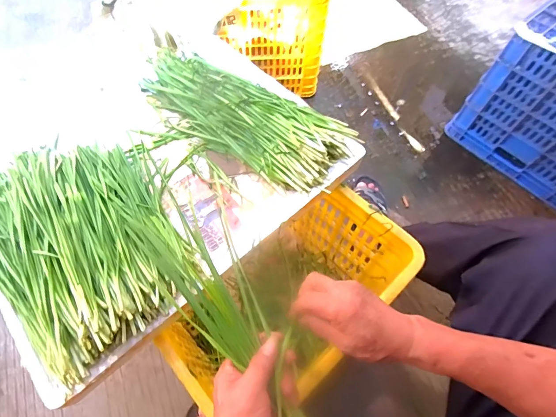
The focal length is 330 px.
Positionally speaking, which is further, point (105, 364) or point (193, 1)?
point (193, 1)

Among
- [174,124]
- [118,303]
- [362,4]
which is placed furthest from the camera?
[362,4]

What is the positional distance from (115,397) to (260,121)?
0.70 metres

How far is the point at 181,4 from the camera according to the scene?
123.5 cm

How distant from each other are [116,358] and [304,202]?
347 mm

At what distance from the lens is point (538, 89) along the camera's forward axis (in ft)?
2.85

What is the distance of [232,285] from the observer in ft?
2.28

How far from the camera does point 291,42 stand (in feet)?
3.33

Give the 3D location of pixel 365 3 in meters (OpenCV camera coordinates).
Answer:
(0.466, -1.112, 1.863)

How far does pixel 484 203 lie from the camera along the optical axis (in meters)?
1.01

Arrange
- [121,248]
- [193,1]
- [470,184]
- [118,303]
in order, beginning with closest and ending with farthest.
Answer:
1. [118,303]
2. [121,248]
3. [470,184]
4. [193,1]

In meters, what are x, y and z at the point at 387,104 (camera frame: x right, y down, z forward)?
(0.368, -0.355, 1.181)

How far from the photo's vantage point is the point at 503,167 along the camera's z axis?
1.05m

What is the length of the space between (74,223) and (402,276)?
1.623 feet

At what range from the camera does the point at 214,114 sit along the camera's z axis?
1.969 ft

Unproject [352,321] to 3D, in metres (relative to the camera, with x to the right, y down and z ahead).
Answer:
(0.080, 0.123, 0.374)

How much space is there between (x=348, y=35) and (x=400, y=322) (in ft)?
6.40

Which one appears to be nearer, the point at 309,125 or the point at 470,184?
the point at 309,125

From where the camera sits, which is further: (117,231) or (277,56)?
(277,56)

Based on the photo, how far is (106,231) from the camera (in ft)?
1.49

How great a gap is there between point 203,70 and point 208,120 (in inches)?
4.17

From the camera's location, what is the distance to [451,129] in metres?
1.10

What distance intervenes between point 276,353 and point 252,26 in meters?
0.92
